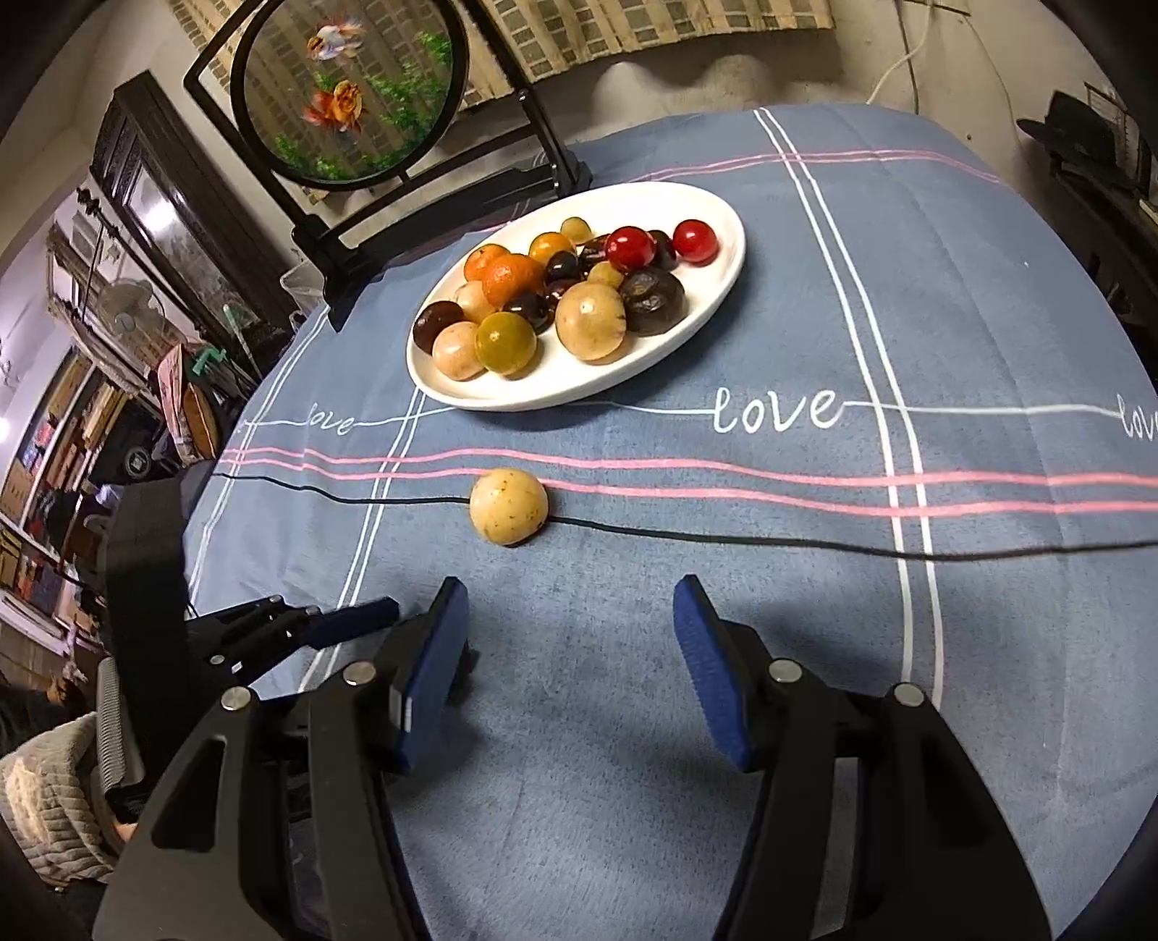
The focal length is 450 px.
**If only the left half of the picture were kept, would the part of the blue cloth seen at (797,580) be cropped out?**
yes

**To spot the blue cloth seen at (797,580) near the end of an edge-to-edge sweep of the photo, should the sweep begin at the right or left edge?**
left

